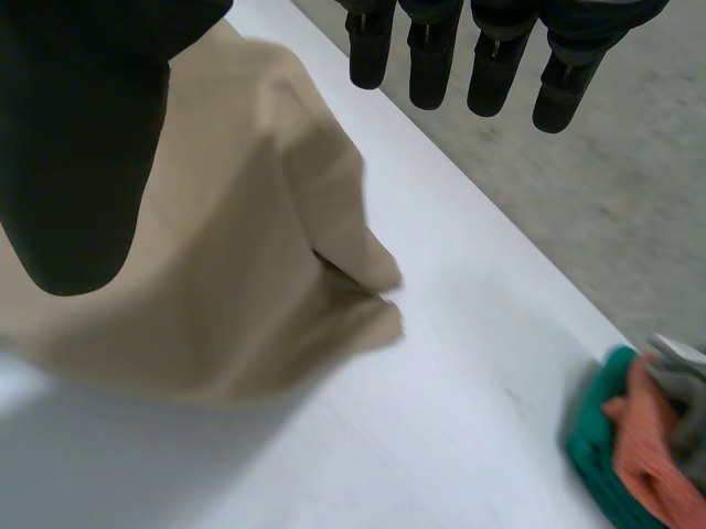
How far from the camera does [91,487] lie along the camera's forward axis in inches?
6.25

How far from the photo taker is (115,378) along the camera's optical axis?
6.93 inches

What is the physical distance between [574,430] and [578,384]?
0.118 m

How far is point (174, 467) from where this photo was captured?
17.9 cm

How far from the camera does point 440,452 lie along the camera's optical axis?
0.905 ft

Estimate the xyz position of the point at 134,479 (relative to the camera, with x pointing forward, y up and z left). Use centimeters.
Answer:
(16.7, -8.5, 8.4)

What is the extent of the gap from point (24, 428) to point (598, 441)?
0.383 m

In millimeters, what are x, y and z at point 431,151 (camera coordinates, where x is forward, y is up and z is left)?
(668, 168, -127)

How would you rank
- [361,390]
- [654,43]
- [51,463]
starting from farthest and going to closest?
1. [654,43]
2. [361,390]
3. [51,463]

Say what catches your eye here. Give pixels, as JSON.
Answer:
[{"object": "tan cloth", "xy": [222, 277]}]

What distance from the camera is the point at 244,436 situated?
0.204 meters

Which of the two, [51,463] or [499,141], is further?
[499,141]

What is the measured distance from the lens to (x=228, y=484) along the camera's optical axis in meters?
0.187

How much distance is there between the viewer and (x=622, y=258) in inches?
26.17

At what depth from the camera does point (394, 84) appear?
718 millimetres

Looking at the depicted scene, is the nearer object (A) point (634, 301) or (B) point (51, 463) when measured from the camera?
(B) point (51, 463)

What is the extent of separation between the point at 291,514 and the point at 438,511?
0.096 metres

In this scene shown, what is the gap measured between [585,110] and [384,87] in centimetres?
30.8
